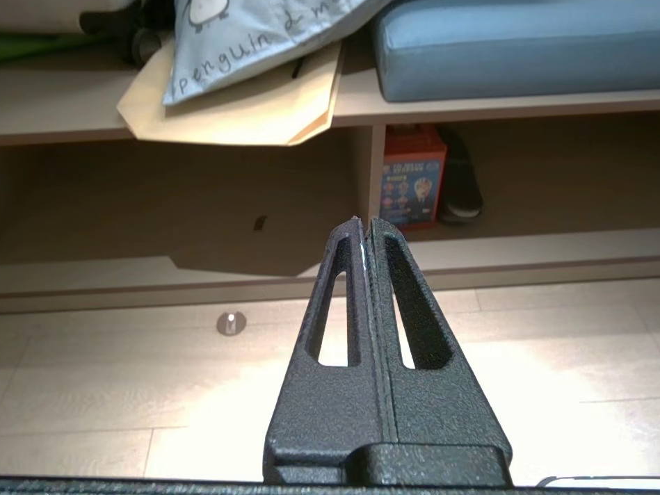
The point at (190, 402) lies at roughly 79.9 centimeters from the camera.
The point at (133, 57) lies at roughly 69.6 centimeters from the camera.
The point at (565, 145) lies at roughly 110.3 centimeters from the camera.
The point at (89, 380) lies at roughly 83.1 centimeters from the camera.
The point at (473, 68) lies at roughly 59.7 centimeters from the camera.
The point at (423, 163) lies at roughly 82.7 centimeters from the camera.
